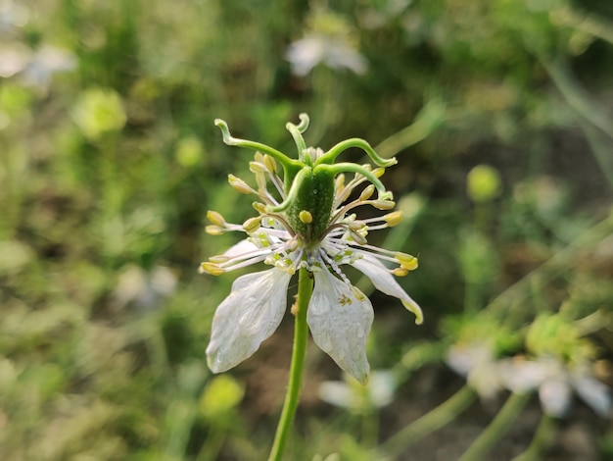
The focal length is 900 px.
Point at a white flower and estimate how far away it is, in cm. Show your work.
Location: (308, 252)
Endpoints: (236, 364), (344, 144)
Size in pixels = √((344 − 236)² + (364 − 144)²) = 245 px
True size ≈ 2.9 cm
Distance = focal length × true size / size in pixels = 900 × 2.9 / 245 = 10.7 cm
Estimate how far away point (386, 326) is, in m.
0.212
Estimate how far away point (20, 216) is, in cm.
22.6
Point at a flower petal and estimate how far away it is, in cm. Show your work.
Location: (341, 323)
Endpoints: (322, 271), (361, 383)
Size in pixels = √((361 − 322)² + (383 − 271)²) = 119 px
True size ≈ 1.4 cm
Distance = focal length × true size / size in pixels = 900 × 1.4 / 119 = 10.6 cm
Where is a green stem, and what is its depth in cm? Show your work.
Location: (429, 422)
Endpoints: (383, 452), (474, 391)
Size in pixels = √((474 − 383)² + (452 − 391)²) = 110 px
True size ≈ 2.3 cm
Distance = focal length × true size / size in pixels = 900 × 2.3 / 110 = 18.8 cm
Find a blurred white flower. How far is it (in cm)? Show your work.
Location: (556, 384)
Endpoints: (499, 368), (612, 401)
Size in pixels = √((612 − 499)² + (401 − 368)²) = 118 px
True size ≈ 2.2 cm
Distance = focal length × true size / size in pixels = 900 × 2.2 / 118 = 16.8 cm
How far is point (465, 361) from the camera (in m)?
0.177
